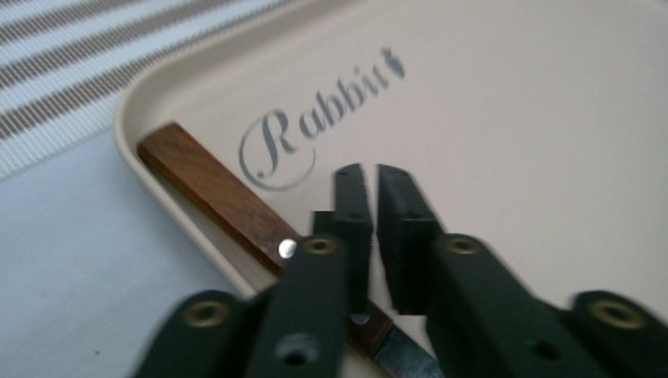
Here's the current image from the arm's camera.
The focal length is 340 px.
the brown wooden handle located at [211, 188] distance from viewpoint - 107 mm
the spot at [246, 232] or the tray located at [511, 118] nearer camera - The spot at [246, 232]
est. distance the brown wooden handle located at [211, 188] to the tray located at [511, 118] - 143 mm
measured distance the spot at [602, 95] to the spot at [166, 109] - 226 mm
